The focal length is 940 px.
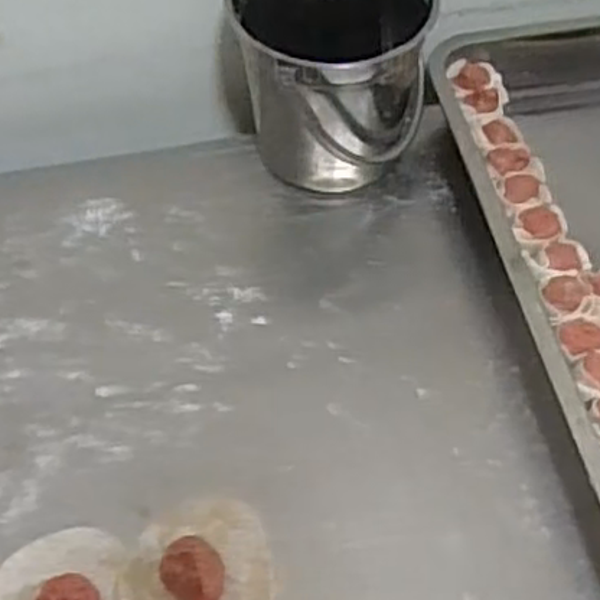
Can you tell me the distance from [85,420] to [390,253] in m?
0.228

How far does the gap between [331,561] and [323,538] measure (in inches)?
0.55

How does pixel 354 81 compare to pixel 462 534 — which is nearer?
pixel 462 534

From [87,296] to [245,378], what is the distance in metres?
0.123

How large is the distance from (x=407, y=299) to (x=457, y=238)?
6.4 cm

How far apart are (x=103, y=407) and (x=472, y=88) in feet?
1.126

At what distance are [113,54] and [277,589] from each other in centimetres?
77.0

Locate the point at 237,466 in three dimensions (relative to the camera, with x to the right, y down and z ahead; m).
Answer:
(-0.037, 0.098, 0.555)

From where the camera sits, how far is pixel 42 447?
56.3 centimetres

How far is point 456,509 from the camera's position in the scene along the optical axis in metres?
0.532

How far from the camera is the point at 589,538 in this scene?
0.524 metres

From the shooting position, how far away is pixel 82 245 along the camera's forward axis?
2.142 ft

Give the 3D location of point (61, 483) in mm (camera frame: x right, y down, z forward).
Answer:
(-138, 107, 552)

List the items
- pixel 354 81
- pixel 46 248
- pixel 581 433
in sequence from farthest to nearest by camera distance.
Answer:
pixel 46 248 → pixel 354 81 → pixel 581 433

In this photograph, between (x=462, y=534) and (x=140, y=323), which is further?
(x=140, y=323)

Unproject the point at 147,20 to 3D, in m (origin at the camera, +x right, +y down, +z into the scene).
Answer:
(-0.177, -0.325, 1.094)

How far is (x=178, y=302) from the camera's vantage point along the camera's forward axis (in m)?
0.620

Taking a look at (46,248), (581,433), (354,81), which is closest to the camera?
(581,433)

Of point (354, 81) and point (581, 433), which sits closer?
point (581, 433)

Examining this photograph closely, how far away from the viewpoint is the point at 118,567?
0.520 meters

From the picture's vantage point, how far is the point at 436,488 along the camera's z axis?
53.9cm

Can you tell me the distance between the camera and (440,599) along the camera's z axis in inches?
19.87

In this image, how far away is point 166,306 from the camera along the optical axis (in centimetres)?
61.8
